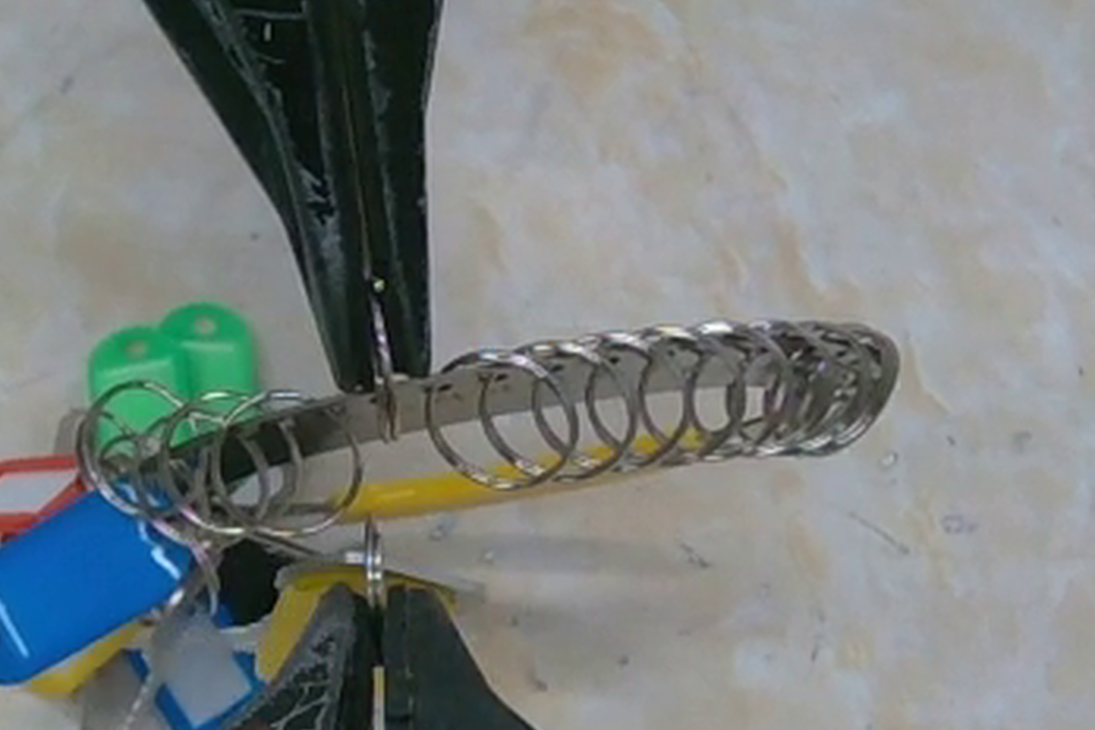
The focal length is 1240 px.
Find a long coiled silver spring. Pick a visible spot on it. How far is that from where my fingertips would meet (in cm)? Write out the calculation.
Where the fingertips would meet: pixel (390, 618), depth ≈ 14.9 cm
Long coiled silver spring: pixel (668, 394), depth ≈ 18.0 cm
Forward = object depth - fingertip depth = 18.0 - 14.9 = 3.1 cm
Right of the fingertips ≈ 4.0 cm
Down from the fingertips ≈ -2.8 cm
Total distance = √(forward² + right² + down²) = √(3.1² + 4.0² + (-2.8)²) = 5.8 cm
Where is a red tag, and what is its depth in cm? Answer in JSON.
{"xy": [4, 495], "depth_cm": 24.3}
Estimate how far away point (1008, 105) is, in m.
0.396
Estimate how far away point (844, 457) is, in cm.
32.8
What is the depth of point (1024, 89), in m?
0.401
